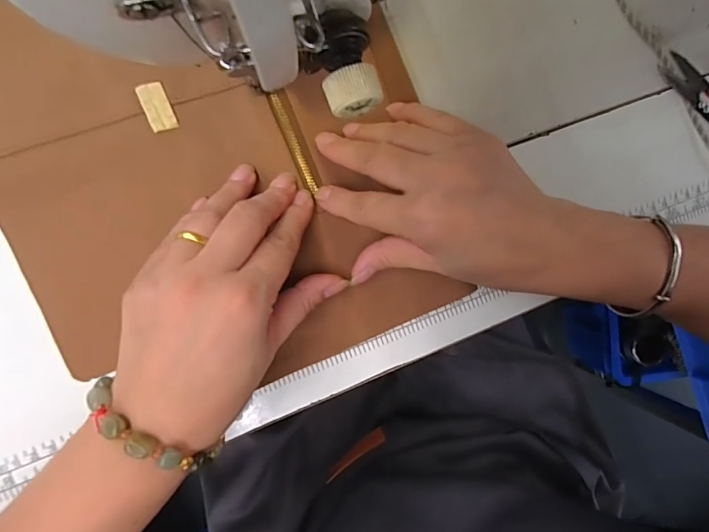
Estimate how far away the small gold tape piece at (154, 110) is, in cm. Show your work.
Edge pixels: (146, 83), (167, 130)
True size ≈ 3.1 cm
Size in pixels = √((167 − 146)² + (130 − 83)²) = 51 px
Focal length ≈ 420 px
Distance from the camera = focal length × true size / size in pixels = 420 × 3.1 / 51 = 25.5 cm
